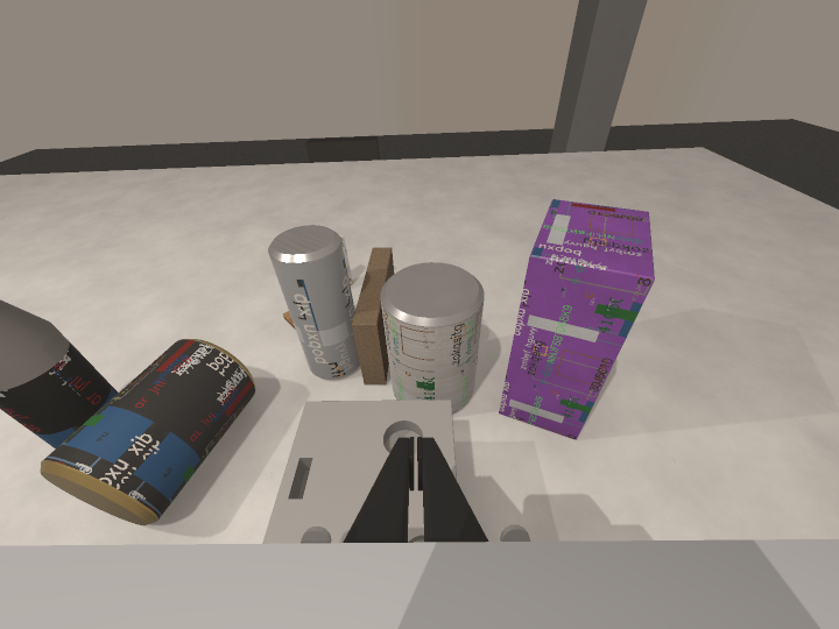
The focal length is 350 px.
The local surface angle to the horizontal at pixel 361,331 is 89 degrees.
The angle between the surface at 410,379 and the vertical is 0 degrees.
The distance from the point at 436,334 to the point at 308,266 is 102 mm.
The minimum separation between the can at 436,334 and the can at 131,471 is 110 mm.
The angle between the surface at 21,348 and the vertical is 21 degrees.
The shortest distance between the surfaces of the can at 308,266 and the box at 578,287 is 134 mm.
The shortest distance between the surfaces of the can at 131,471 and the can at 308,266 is 46 mm.
